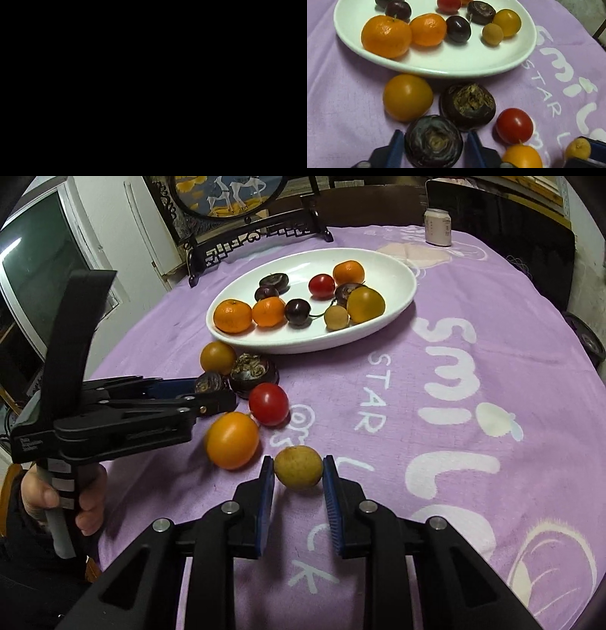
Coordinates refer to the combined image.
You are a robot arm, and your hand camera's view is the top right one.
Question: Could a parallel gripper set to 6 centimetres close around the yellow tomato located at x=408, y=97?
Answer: Yep.

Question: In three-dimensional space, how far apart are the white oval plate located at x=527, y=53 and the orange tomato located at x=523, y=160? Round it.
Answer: 10 centimetres.

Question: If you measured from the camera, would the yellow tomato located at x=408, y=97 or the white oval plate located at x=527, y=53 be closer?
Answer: The yellow tomato.

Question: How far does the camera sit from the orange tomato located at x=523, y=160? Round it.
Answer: 10 centimetres.

